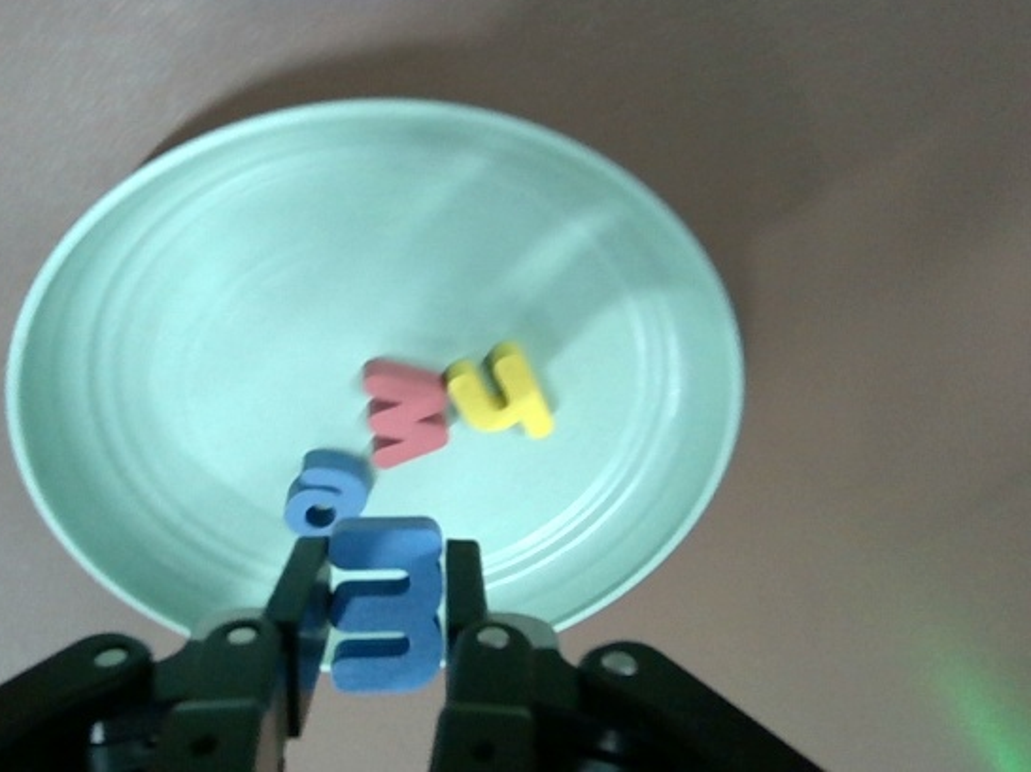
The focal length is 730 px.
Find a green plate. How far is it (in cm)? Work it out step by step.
Position in the image: (202, 319)
Edges: (8, 366), (740, 362)
Size in the image = √((740 - 8)² + (366 - 362)²) = 732 px
Physical size ≈ 18.7 cm
Depth = focal length × physical size / size in the image = 730 × 18.7 / 732 = 18.6 cm
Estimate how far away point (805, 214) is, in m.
0.204
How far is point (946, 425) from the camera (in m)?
0.251
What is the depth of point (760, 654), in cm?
31.6
